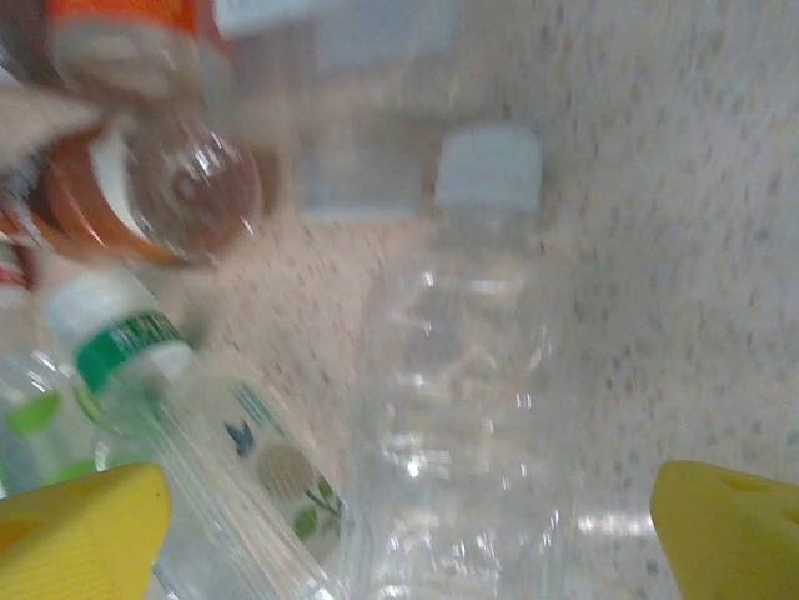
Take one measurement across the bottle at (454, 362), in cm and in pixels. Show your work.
Physical size ≈ 7.6 cm
Edge pixels: (362, 356), (566, 371)
Size in the image = √((566 − 362)² + (371 − 356)²) = 205 px
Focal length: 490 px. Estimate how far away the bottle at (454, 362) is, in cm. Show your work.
Distance = focal length × physical size / size in the image = 490 × 7.6 / 205 = 18.2 cm
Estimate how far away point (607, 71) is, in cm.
14.6
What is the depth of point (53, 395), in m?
0.196
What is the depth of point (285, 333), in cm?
20.6
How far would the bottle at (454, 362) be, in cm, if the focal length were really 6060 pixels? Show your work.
Distance = focal length × physical size / size in the image = 6060 × 7.6 / 205 = 224.7 cm
